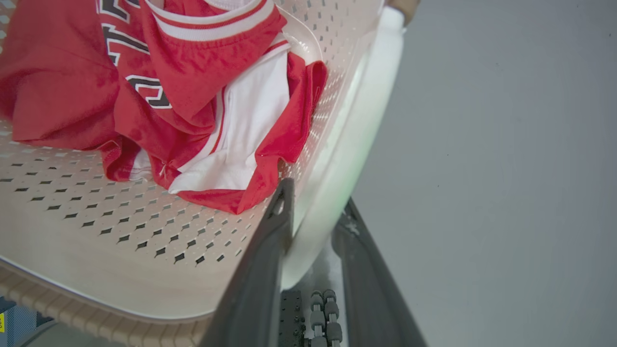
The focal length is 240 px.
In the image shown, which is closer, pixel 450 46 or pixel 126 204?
pixel 126 204

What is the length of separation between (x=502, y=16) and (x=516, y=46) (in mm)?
59

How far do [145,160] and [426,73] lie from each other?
0.441 m

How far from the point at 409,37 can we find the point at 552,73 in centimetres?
28.2

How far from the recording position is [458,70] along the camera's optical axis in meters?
0.414

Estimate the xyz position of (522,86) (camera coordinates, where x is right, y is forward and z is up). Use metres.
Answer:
(0.394, 0.418, 0.153)

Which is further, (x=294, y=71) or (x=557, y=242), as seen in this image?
(x=557, y=242)

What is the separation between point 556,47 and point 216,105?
0.602 meters

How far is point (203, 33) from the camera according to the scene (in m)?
0.184

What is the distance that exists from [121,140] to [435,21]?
49.6cm

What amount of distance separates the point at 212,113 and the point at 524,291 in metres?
0.586

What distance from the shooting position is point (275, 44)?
0.210m

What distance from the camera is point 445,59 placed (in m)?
0.412

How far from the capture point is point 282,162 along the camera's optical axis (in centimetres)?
22.2

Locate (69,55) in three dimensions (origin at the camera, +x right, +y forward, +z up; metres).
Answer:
(-0.199, 0.190, 0.097)

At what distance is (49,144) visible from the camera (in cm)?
19.8

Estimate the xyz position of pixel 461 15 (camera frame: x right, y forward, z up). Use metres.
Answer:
(0.273, 0.405, 0.273)

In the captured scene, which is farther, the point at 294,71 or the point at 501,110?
the point at 501,110

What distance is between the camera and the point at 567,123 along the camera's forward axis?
0.424 meters

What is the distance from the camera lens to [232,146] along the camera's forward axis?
219 mm

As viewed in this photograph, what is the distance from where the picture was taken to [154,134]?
19.8 cm
